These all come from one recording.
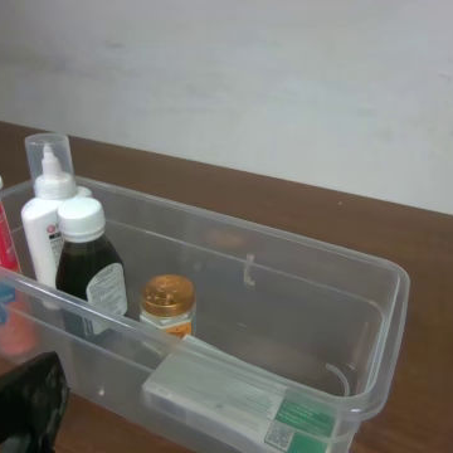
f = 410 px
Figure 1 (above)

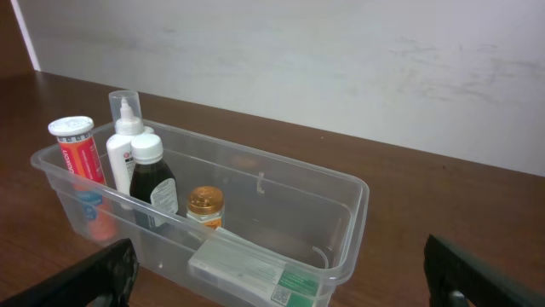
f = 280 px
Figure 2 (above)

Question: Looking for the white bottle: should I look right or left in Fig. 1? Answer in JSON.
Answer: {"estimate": "left"}

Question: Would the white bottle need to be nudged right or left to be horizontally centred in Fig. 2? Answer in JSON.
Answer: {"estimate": "right"}

